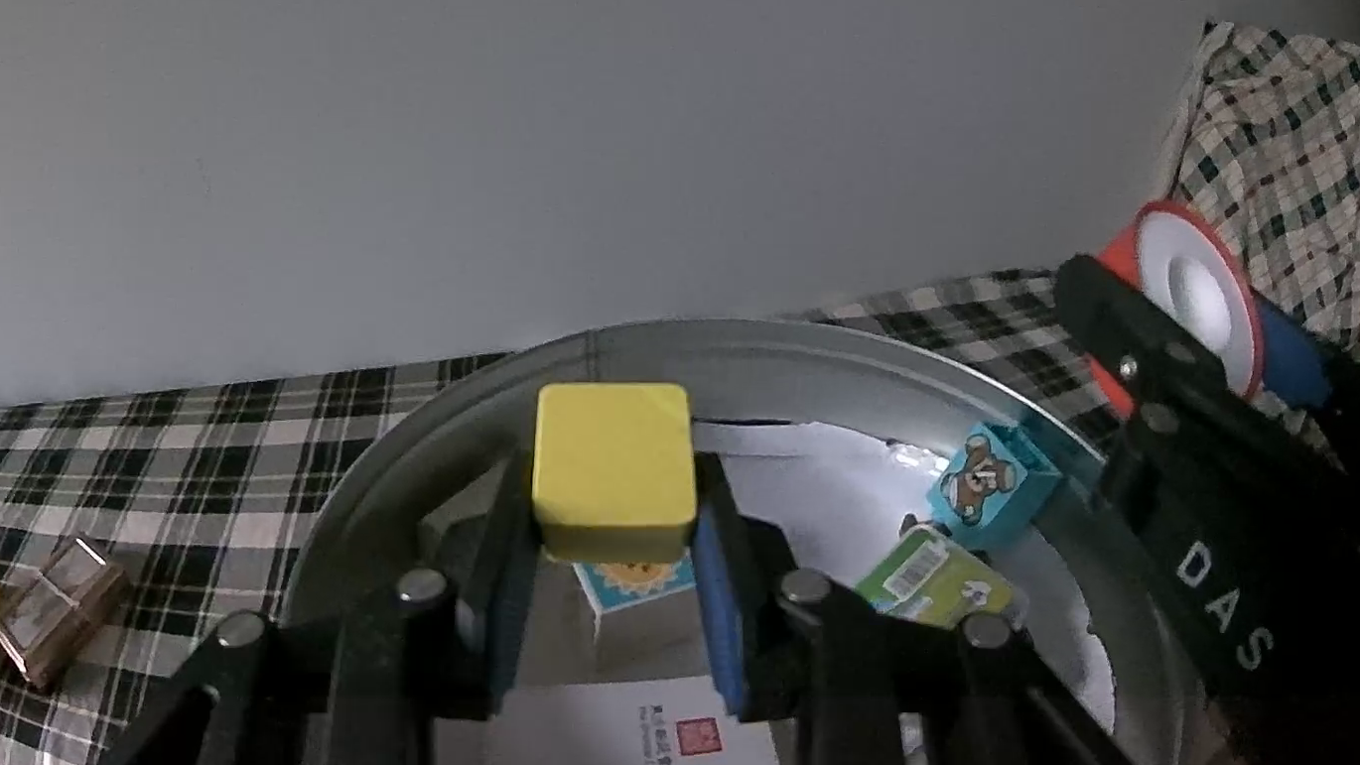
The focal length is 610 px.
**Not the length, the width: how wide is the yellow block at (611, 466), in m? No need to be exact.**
0.03m

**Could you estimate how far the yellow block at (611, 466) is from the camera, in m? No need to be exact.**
0.11m

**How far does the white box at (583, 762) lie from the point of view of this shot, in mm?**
124mm

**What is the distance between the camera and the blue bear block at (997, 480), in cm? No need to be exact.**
18cm

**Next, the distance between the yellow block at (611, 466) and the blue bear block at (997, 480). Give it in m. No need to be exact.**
0.16m

